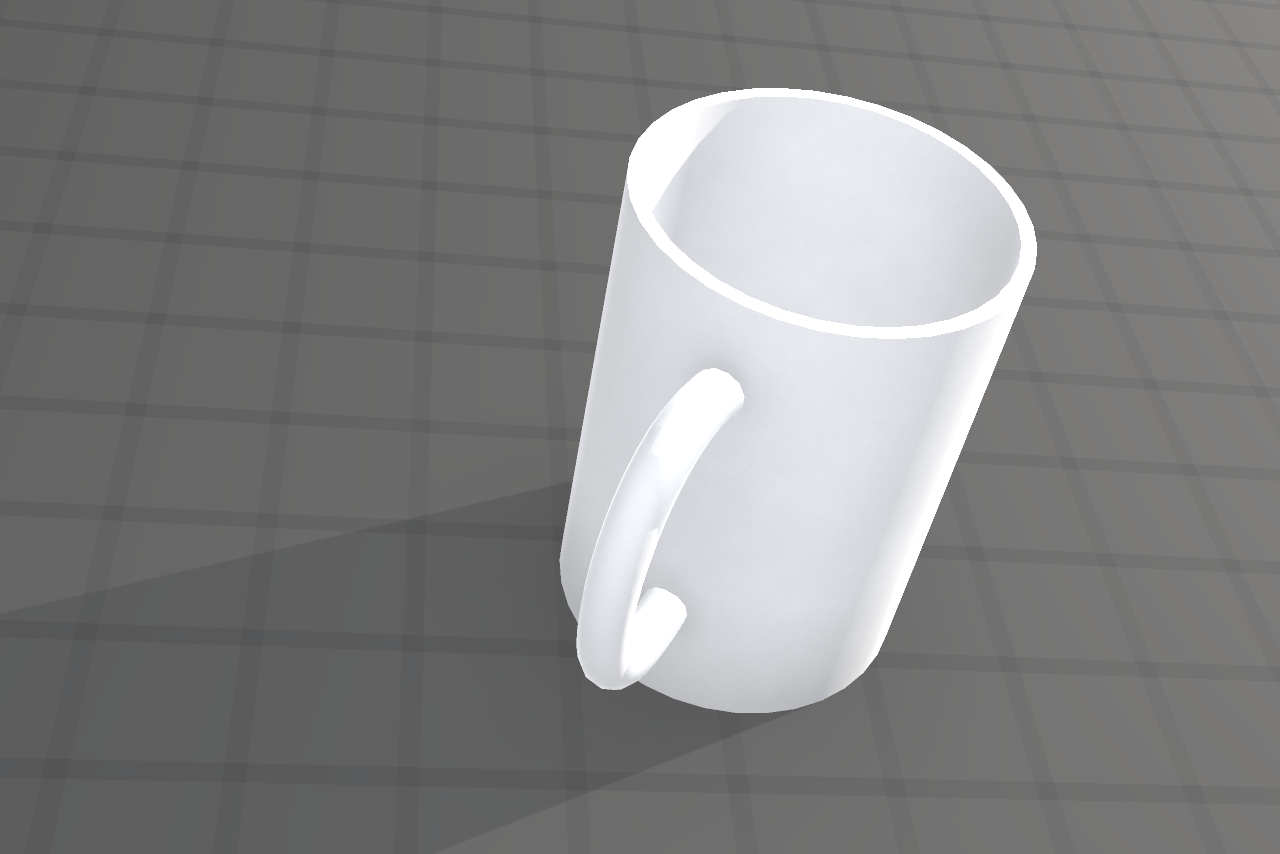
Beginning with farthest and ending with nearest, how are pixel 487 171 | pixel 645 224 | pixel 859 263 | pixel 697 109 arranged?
pixel 487 171 → pixel 859 263 → pixel 697 109 → pixel 645 224

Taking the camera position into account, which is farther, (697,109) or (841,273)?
(841,273)

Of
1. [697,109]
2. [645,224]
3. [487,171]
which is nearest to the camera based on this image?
[645,224]

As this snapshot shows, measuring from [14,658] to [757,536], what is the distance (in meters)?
0.154

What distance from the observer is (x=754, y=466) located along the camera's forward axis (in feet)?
0.961

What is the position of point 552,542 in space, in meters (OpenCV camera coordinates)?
(-0.020, 0.027, 0.370)

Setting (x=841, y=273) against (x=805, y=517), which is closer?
(x=805, y=517)

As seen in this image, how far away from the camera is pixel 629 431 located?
1.011ft

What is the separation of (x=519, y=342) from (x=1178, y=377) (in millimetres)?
187

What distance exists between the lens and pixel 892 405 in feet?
0.928

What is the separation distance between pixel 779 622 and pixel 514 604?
0.213ft

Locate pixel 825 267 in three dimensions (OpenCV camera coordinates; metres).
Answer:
(0.041, -0.035, 0.352)

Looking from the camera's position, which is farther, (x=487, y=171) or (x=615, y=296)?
(x=487, y=171)

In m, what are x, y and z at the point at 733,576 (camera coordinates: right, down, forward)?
(0.018, 0.029, 0.313)

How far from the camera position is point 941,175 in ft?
1.060

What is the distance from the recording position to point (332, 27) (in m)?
0.518

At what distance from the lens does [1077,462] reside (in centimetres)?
41.8

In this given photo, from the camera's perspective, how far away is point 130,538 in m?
0.352

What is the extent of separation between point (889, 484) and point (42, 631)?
177 millimetres

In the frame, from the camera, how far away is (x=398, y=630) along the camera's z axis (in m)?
0.344

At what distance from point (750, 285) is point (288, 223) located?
5.91 inches

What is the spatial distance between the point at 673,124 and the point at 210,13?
0.856ft

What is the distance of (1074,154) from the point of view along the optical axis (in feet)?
1.743
